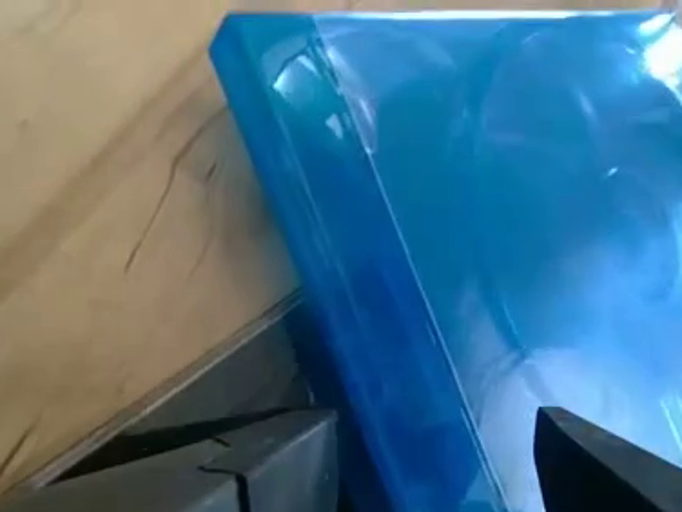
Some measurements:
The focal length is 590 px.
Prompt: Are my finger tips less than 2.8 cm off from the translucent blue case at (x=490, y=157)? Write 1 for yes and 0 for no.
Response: 0

